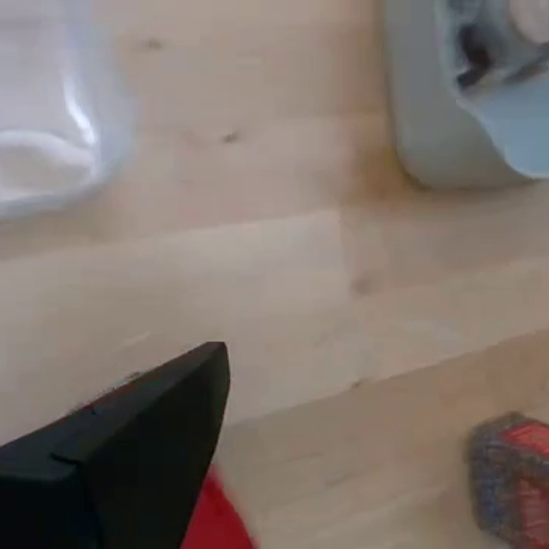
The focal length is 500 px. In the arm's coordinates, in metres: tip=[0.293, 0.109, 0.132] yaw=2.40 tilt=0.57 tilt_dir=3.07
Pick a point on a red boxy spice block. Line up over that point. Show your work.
Red boxy spice block: pixel (539, 502)
Spot straight below the gripper: (230, 318)
Error right in the picture ~ 0.135 m
Error up in the picture ~ -0.092 m
Picture right, in the arm's axes = (cos(yaw), sin(yaw)) = (cos(2.40), sin(2.40)) = (-0.737, 0.675)
Picture up, in the arm's axes = (-sin(yaw), cos(yaw)) = (-0.675, -0.737)
Move = error right * picture right + error up * picture up = 0.135 * (-0.737, 0.675) + (-0.092) * (-0.675, -0.737) = (-0.037, 0.159) m
Goal = tip + move = (0.293, 0.109) + (-0.037, 0.159) = (0.256, 0.268) m
Length of the move = sqrt((-0.037)**2 + 0.159**2) = 0.163 m
Already lined up (within 0.02 m)? 0.163 >= 0.02, so no
